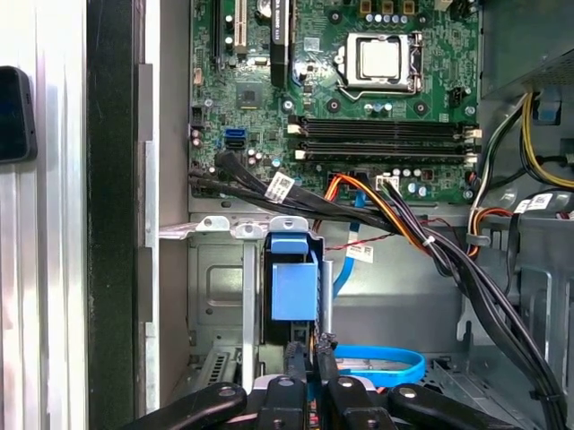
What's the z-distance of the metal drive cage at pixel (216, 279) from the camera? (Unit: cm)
Roughly 31.4cm

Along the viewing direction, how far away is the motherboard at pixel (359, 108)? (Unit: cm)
Roughly 30.0cm

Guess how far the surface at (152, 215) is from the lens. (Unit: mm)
Roughly 148mm

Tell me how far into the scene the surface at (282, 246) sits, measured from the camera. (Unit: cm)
Roughly 15.9cm

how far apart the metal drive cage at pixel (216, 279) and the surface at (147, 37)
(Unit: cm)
Roughly 21.1cm

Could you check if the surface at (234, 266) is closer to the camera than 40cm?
Yes

